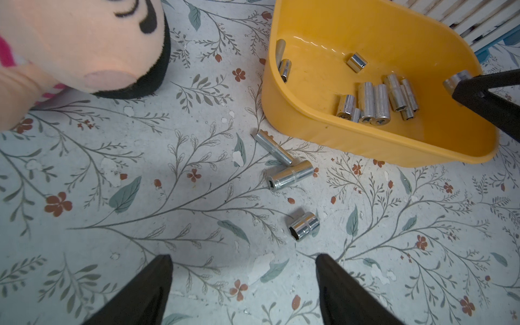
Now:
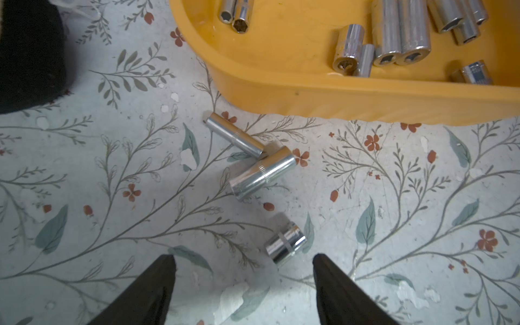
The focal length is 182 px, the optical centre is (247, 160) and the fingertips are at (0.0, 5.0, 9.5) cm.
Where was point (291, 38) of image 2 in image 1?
[311, 94]
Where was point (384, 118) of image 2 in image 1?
[365, 154]
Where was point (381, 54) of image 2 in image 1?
[363, 116]
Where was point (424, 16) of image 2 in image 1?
[387, 100]
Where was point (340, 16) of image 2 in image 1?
[340, 88]
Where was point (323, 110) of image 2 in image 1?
[332, 141]
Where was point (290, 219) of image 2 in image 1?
[305, 212]
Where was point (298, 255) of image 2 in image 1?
[309, 238]
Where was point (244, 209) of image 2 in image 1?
[274, 200]
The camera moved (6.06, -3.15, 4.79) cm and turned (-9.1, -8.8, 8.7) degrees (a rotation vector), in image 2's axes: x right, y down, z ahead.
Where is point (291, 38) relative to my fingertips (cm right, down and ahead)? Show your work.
Same point in image 1: (311, 94)
Lens distortion: small
With the camera's turn undone = (311, 94) rotated by (9.1, 8.8, -8.7) degrees = (336, 40)
Disparity in x = 336 - 291 = 45 px
Pixels from centre = 336 - 247 = 89 px
Depth = (focal length · move right - pixels from centre · move ahead) / disparity = (182 · 6.06 - 89 · 4.79) / 45 = (1102.92 - 426.31) / 45 = 676.61 / 45 = 15.0 cm
Right of the camera ≈ 3.6 cm
Down from the camera ≈ -9.5 cm
From the fingertips = (right, down, depth) - fingertips = (3.6, -9.5, 15.0) - (0.0, 5.0, 9.5) = (3.6, -14.5, 5.5) cm
Between the fingers? no
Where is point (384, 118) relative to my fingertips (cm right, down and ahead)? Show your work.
Same point in image 1: (365, 154)
Lens distortion: small
With the camera's turn undone = (365, 154) rotated by (9.1, 8.8, -8.7) degrees = (409, 99)
Disparity in x = 409 - 384 = 25 px
Pixels from centre = 409 - 247 = 162 px
Depth = (focal length · move right - pixels from centre · move ahead) / disparity = (182 · 6.06 - 162 · 4.79) / 25 = (1102.92 - 775.98) / 25 = 326.94 / 25 = 13.1 cm
Right of the camera ≈ 10.0 cm
Down from the camera ≈ -2.8 cm
From the fingertips = (right, down, depth) - fingertips = (10.0, -2.8, 13.1) - (0.0, 5.0, 9.5) = (10.0, -7.8, 3.6) cm
Between the fingers? no
